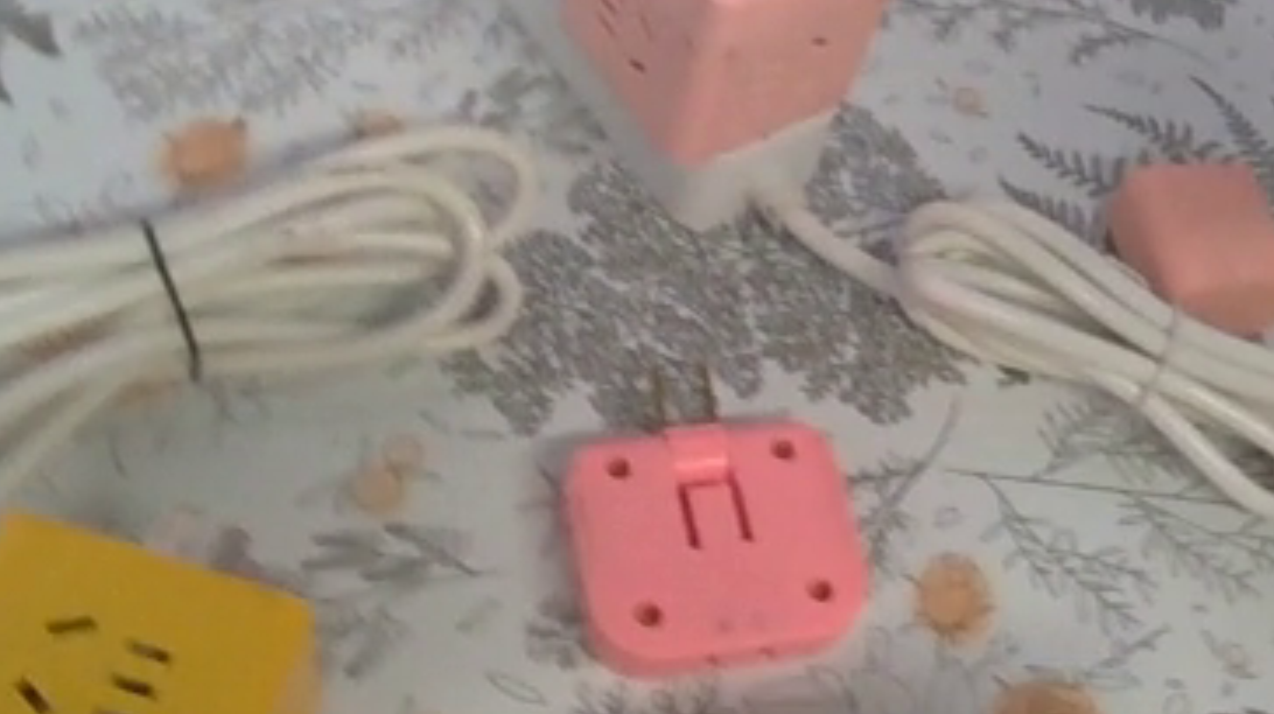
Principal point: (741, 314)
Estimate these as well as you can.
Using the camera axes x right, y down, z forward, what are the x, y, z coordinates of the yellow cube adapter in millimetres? (-109, 61, 260)
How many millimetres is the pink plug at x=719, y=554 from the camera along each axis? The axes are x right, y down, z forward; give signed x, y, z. (-5, 54, 343)
